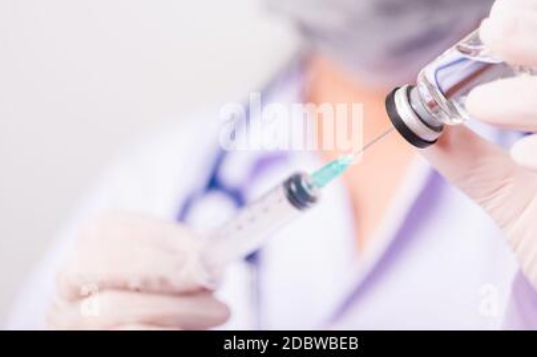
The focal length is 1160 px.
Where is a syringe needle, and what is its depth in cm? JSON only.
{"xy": [340, 165], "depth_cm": 42.2}
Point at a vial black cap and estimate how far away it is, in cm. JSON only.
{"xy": [403, 122], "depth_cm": 38.7}
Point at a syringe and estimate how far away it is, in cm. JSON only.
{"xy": [269, 216], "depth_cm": 43.8}
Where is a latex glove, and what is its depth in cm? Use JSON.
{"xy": [134, 279], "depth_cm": 45.2}
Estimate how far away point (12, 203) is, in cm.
50.3
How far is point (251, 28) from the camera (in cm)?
49.3
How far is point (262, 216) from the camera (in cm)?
43.9
